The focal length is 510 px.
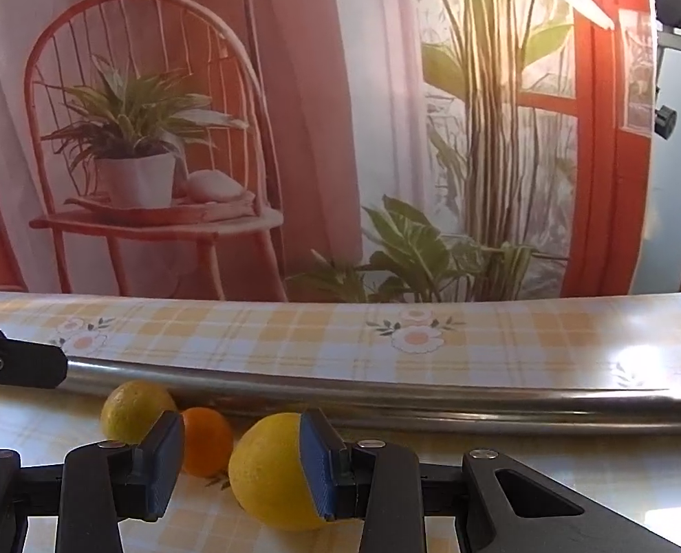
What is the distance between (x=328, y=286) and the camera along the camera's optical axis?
0.84m

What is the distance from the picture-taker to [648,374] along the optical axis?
0.35 metres

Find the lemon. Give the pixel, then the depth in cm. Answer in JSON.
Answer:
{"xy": [273, 474], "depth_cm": 23.9}

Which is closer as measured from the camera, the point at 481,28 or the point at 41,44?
the point at 481,28

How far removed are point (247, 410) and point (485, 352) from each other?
193 mm

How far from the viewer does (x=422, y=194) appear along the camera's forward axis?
0.74 m

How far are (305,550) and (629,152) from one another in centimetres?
69.2

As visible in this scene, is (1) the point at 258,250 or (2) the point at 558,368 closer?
(2) the point at 558,368

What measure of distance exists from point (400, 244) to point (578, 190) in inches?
11.35

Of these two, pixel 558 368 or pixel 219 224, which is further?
pixel 219 224

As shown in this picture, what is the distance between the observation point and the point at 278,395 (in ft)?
1.07

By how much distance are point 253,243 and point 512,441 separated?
0.60 meters

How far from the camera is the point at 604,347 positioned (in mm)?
389

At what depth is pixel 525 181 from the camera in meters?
0.70

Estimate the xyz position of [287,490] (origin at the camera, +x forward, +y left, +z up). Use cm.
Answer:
(23.8, 2.3, -10.5)

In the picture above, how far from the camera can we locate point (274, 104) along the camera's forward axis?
708 mm

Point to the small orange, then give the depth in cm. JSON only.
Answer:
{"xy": [208, 439], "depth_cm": 29.1}

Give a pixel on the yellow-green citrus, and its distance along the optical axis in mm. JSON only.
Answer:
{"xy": [132, 412], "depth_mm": 283}

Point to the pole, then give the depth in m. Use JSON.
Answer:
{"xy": [472, 405], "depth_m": 0.314}

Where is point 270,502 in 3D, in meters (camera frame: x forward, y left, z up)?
(0.239, 0.032, -0.113)

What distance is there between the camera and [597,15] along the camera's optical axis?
22.72 inches
